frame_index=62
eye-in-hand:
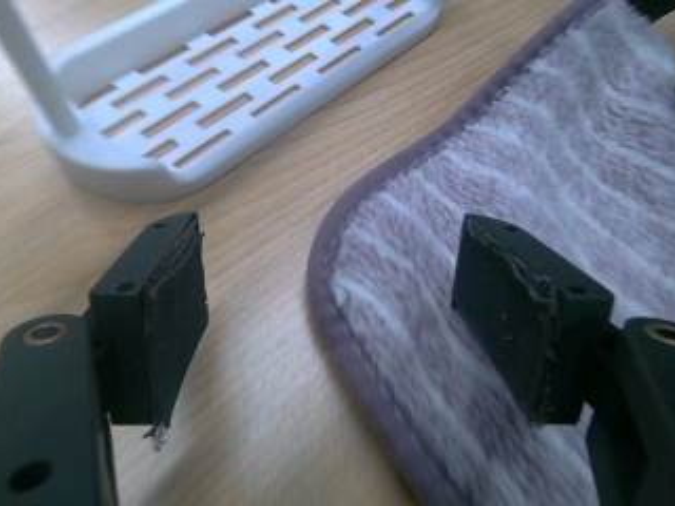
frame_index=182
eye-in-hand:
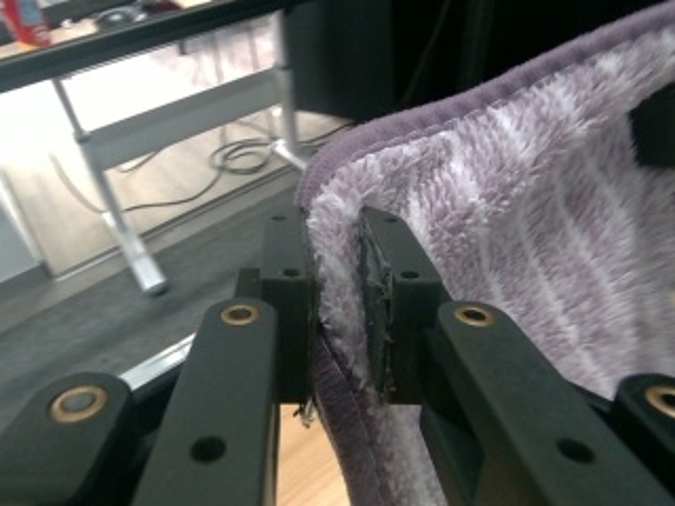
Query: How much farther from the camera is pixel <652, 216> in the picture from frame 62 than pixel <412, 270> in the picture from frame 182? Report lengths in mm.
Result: 42 mm
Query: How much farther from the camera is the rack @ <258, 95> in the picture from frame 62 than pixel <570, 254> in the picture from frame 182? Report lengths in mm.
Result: 31 mm
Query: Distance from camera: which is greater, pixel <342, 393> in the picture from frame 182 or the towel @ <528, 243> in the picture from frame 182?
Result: the towel @ <528, 243> in the picture from frame 182
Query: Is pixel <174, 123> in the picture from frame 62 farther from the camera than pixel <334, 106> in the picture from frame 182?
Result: no
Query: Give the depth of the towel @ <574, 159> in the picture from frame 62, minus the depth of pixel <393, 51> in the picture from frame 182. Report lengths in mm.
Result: -1401 mm
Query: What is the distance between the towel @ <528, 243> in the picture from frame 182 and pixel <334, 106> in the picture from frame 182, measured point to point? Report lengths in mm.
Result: 1882 mm
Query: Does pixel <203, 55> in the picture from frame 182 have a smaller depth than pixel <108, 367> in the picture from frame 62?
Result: no
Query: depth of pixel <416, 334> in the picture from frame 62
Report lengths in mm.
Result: 110 mm
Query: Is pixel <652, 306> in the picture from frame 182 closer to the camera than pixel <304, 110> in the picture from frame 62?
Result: yes
